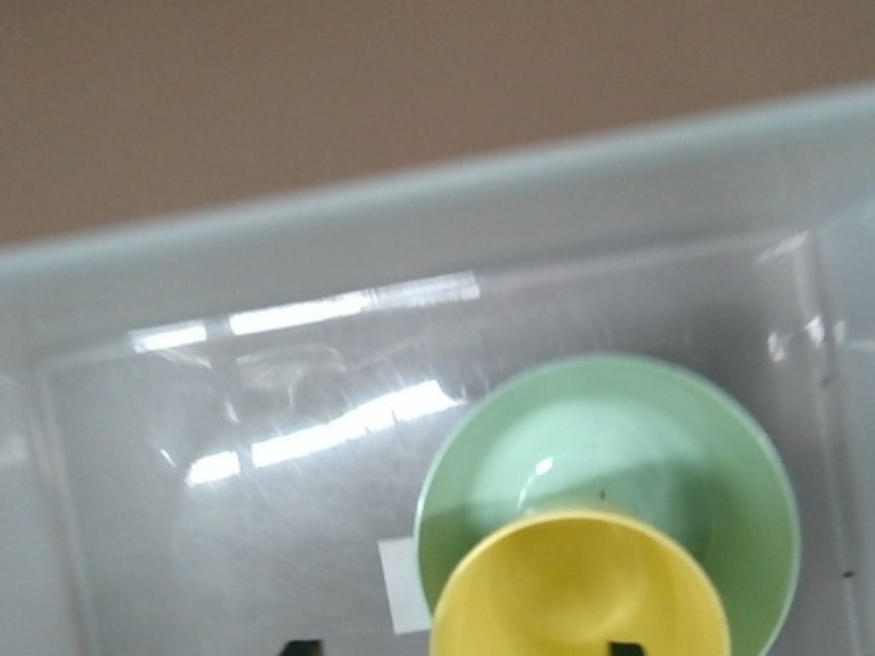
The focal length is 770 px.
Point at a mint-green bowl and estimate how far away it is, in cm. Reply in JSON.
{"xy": [629, 436], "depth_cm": 28.9}
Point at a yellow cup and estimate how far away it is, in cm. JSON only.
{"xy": [554, 588], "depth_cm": 28.3}
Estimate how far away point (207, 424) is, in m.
0.297
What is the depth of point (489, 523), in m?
0.293
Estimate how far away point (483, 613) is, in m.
0.262
